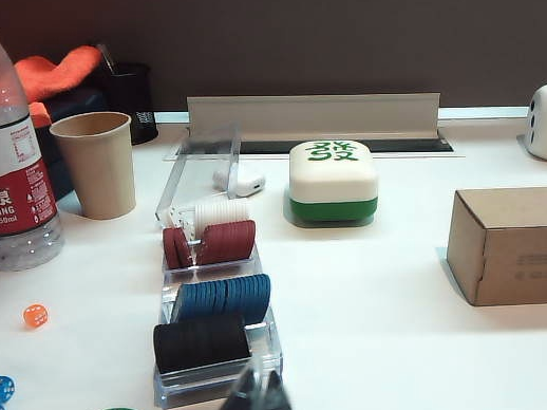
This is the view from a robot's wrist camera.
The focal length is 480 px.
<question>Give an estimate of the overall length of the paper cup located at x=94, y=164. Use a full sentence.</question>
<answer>The longest visible dimension of the paper cup located at x=94, y=164 is 10.9 centimetres.</answer>
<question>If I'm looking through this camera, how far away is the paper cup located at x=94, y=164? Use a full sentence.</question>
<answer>Along the camera's viewing axis, the paper cup located at x=94, y=164 is 46.3 centimetres out.</answer>
